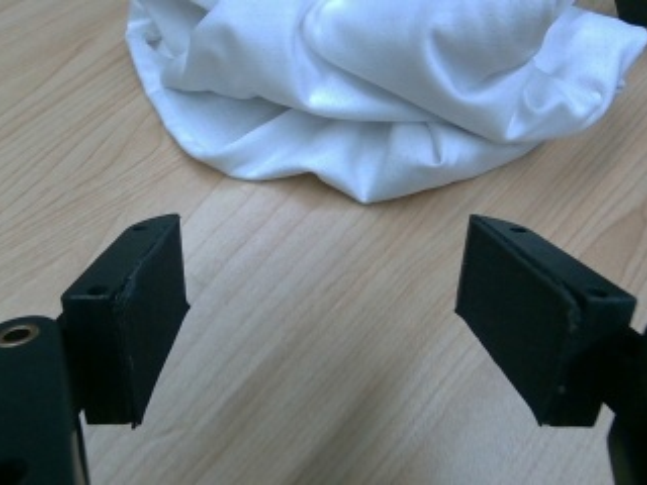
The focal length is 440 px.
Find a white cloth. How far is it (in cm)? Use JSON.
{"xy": [389, 95], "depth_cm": 15.3}
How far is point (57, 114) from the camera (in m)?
0.187
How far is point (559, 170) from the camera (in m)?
0.168
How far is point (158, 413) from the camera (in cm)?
12.5
